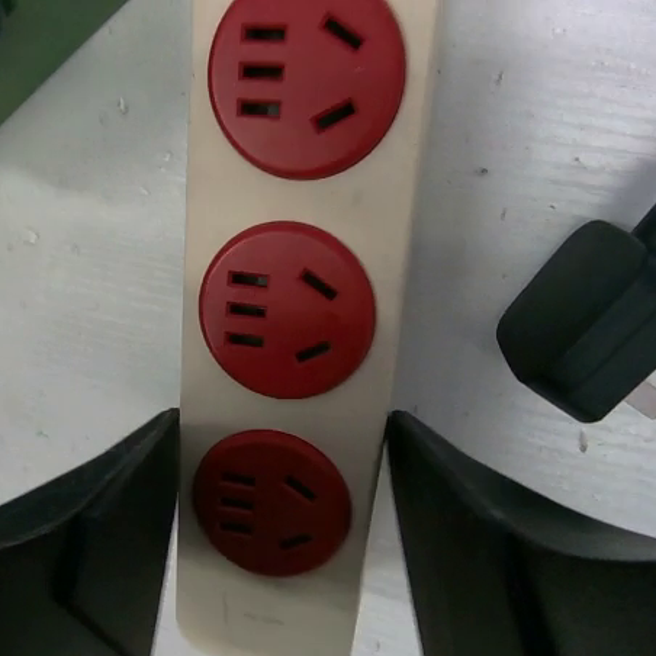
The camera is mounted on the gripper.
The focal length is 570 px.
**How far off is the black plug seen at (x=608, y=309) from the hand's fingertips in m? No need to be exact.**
Measured from the fingertips, the black plug seen at (x=608, y=309) is 0.08 m away.

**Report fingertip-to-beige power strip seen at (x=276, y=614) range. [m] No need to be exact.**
The beige power strip seen at (x=276, y=614) lies roughly 0.05 m from the fingertips.

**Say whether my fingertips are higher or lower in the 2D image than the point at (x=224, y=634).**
In the 2D image, the fingertips appear higher than the point at (x=224, y=634).

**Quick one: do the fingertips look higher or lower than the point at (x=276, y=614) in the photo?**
The fingertips are higher in the photo.

